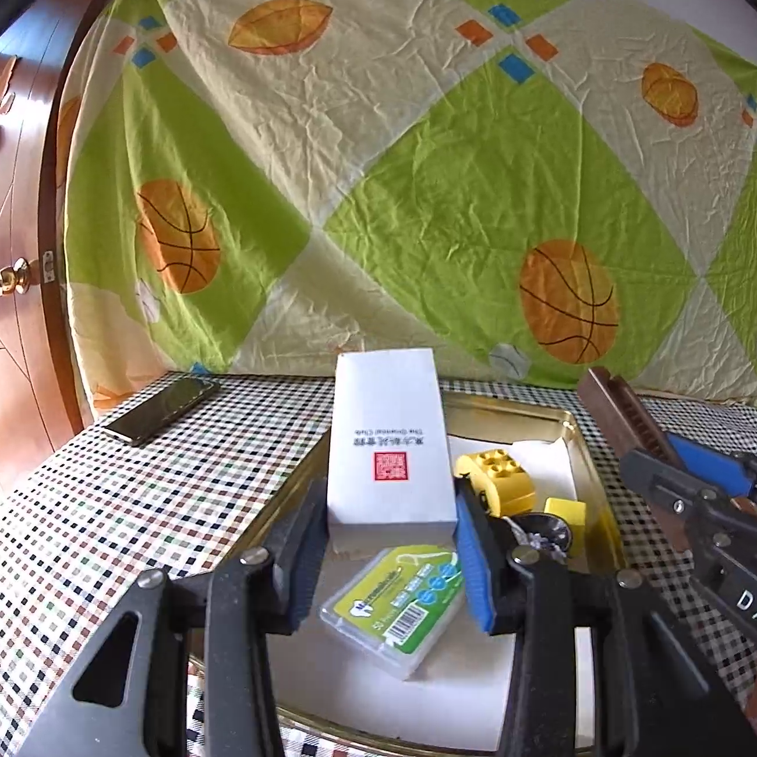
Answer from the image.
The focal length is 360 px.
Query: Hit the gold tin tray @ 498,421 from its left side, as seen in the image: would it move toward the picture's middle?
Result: No
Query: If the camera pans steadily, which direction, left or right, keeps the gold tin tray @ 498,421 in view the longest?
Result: Right
